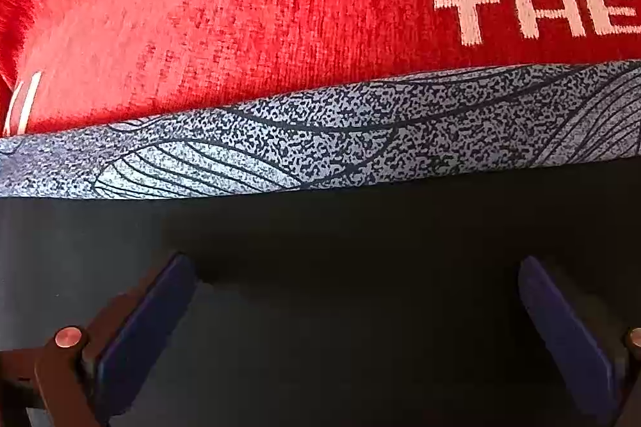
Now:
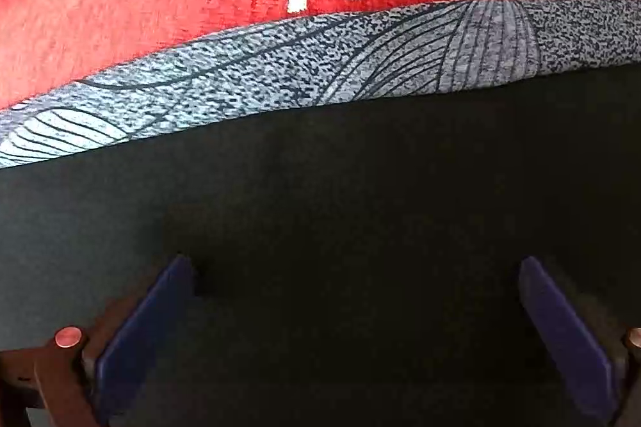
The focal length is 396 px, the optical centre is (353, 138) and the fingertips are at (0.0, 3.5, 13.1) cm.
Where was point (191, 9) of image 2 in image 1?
[341, 27]
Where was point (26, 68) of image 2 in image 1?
[116, 74]
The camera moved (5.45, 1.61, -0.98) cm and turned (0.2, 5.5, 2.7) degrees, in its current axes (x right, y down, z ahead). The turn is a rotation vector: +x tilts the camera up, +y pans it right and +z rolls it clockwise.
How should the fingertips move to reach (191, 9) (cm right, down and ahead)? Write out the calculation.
Same point in image 1: (341, 27)
Lens distortion: too large to triangulate
Depth by eye ≈ 16.7 cm
Right of the camera ≈ -7.6 cm
Down from the camera ≈ -6.0 cm
From the fingertips = (right, down, depth) - fingertips = (-7.6, -6.0, 16.7) - (0.0, 3.5, 13.1) = (-7.6, -9.5, 3.6) cm
Between the fingers? no
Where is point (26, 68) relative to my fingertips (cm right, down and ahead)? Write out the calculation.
Same point in image 1: (116, 74)
Lens distortion: too large to triangulate
Depth by eye ≈ 17.6 cm
Right of the camera ≈ -19.8 cm
Down from the camera ≈ -4.2 cm
From the fingertips = (right, down, depth) - fingertips = (-19.8, -4.2, 17.6) - (0.0, 3.5, 13.1) = (-19.8, -7.7, 4.5) cm
Between the fingers? no
